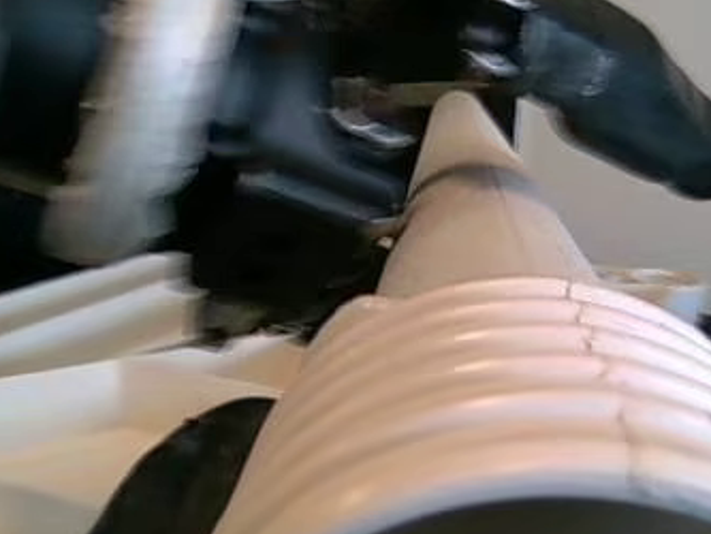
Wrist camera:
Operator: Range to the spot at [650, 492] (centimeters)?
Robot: Roughly 5.3 centimeters from the viewpoint.
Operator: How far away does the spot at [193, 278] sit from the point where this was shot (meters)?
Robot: About 0.146 meters.
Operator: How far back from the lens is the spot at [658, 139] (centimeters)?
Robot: Maybe 15.2 centimeters.
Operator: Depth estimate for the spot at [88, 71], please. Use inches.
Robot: Estimated at 5.1 inches.
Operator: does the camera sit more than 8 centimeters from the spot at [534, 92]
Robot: yes
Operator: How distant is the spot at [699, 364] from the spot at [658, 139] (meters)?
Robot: I'd say 0.099 meters.
